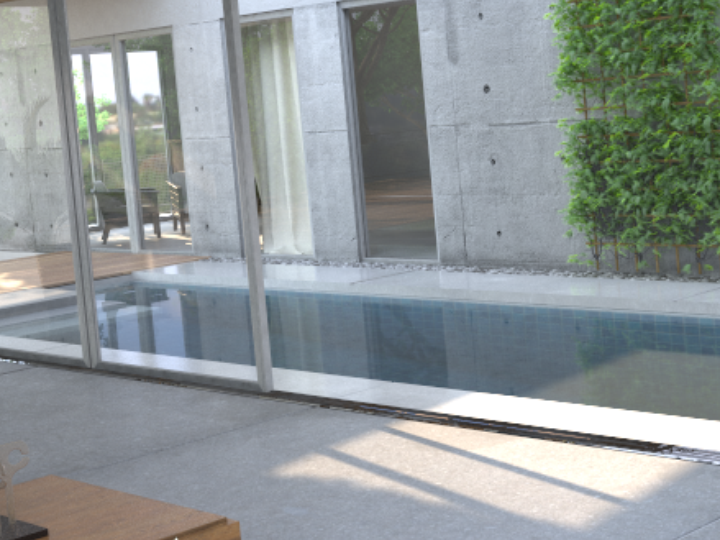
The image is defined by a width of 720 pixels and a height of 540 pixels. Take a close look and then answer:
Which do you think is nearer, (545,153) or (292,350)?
(292,350)

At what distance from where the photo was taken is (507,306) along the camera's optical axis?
35.9 feet

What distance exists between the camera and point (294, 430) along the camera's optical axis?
729cm

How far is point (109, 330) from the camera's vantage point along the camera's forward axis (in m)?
9.45

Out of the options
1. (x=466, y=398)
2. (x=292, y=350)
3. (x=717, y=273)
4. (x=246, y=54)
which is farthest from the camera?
(x=246, y=54)

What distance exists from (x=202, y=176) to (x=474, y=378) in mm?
1938

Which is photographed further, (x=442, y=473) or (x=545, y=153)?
(x=545, y=153)

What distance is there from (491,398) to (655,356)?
4.58 feet

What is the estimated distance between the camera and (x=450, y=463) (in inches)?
250

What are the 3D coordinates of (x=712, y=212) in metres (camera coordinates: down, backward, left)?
(-0.41, -10.47, -2.58)

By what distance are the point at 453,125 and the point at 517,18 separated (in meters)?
1.22

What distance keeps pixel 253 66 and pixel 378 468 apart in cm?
902

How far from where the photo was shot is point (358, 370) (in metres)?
9.01

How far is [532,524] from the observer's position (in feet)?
17.6

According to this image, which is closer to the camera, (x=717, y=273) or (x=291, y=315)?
(x=717, y=273)

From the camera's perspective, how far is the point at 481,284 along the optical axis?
11.7 metres

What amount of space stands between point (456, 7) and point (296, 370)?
14.8 feet

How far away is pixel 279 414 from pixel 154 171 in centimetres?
191

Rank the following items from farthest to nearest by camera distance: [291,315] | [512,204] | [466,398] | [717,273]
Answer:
[512,204]
[291,315]
[717,273]
[466,398]

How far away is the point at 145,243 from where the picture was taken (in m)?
9.00

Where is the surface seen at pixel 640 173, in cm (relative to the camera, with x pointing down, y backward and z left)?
(-74, -1099, -215)

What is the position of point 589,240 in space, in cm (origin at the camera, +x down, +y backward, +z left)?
(-23, -1154, -183)

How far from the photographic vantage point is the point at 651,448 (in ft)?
20.2
